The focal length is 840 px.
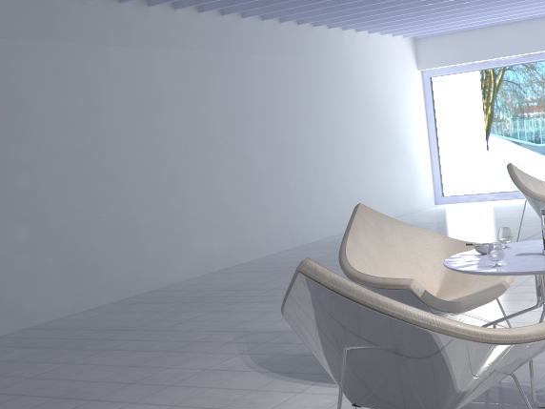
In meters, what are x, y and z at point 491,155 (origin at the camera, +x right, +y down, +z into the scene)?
(3.59, -0.80, 13.63)

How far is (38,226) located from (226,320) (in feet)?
5.87

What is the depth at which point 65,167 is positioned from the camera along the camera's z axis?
6753mm

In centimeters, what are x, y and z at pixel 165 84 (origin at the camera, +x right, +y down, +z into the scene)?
(-95, -108, 777)

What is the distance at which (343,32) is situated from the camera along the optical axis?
10.5 metres

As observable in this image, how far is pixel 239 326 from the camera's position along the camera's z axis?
17.6 feet

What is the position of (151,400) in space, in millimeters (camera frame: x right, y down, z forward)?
(-555, 903, 3934)

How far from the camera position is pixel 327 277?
7.75ft

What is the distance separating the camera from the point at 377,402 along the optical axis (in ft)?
8.56

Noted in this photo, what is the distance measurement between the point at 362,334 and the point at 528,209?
27.5ft

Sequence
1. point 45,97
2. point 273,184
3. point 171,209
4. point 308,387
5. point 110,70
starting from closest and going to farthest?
point 308,387
point 45,97
point 110,70
point 171,209
point 273,184

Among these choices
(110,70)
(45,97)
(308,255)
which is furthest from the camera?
(308,255)

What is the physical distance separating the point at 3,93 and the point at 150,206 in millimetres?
1660

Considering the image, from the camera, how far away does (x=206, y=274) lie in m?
8.04

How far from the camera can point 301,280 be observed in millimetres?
2409

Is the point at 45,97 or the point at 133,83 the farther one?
the point at 133,83

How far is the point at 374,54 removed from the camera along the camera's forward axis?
36.7ft

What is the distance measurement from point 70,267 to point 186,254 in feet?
4.44

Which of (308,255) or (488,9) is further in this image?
(488,9)

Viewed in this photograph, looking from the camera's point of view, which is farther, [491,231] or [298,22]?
[298,22]

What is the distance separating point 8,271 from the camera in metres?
6.26

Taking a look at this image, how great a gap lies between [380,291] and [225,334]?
1766 mm

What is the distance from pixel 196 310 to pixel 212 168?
7.74 ft
